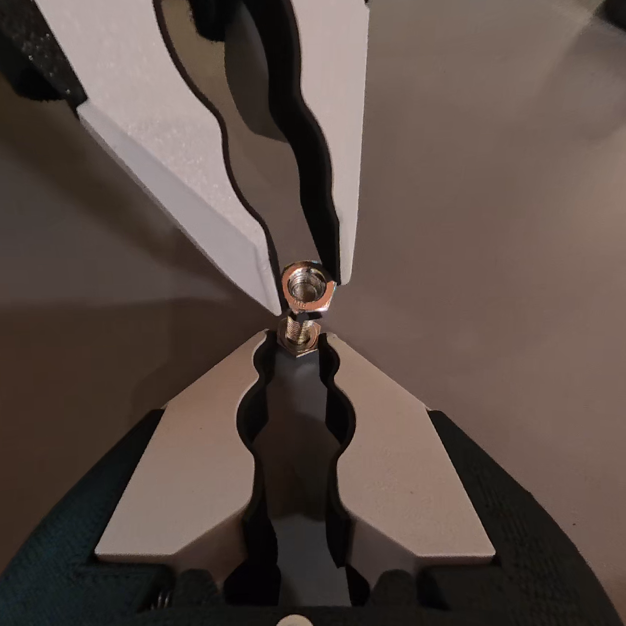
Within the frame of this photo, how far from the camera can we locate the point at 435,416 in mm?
92

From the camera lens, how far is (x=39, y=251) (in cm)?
15.7

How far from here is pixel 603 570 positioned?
0.13 metres

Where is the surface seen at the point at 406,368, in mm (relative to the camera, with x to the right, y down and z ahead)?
(38, 24, 159)

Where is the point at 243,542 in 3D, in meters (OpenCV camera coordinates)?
(-0.013, 0.043, 0.066)

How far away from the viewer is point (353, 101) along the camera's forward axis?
103 mm

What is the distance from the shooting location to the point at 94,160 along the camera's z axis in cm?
18.0

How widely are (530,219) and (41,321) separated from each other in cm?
22.1

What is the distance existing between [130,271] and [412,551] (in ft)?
0.48

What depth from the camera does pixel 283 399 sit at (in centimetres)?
14.6

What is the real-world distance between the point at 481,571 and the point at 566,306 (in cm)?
15.9

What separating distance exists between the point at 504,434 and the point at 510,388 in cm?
2.0

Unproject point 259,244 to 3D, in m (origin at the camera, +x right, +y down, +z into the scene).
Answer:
(-0.014, -0.016, 0.100)

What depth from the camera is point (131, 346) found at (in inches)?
5.75

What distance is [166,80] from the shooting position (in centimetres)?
8.4

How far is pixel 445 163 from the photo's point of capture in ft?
0.69
